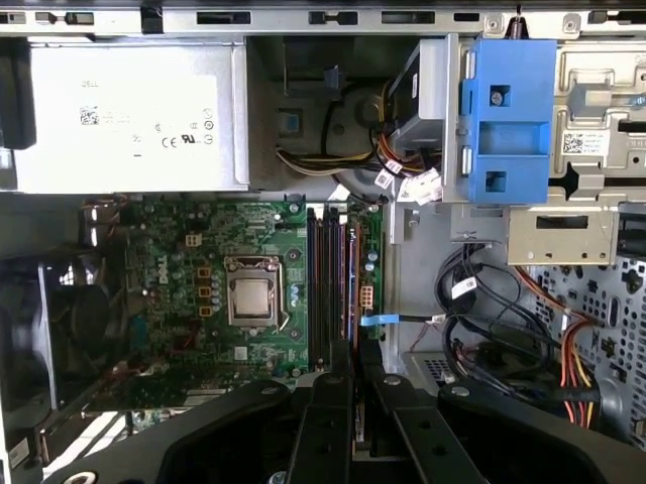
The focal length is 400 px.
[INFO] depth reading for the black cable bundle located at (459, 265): 14.7 in.
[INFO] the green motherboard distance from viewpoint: 14.6 in.
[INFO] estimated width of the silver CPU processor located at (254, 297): 1.9 in.
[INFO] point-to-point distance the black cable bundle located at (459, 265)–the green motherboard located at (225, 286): 8.7 in.
